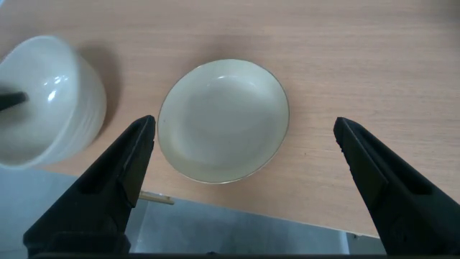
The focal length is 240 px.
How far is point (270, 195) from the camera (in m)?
0.238
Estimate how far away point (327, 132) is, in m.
0.243
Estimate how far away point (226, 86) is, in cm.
28.2
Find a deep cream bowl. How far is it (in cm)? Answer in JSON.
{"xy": [47, 97], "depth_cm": 32.6}
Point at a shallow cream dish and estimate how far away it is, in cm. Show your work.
Location: (223, 120)
Edge pixels: (193, 180), (252, 63)
Apparent span = sqrt((252 - 193)^2 + (180 - 63)^2) = 131 px
Physical span: about 14.5 cm
Distance = focal length * physical span / apparent span = 240 * 14.5 / 131 = 26.6 cm
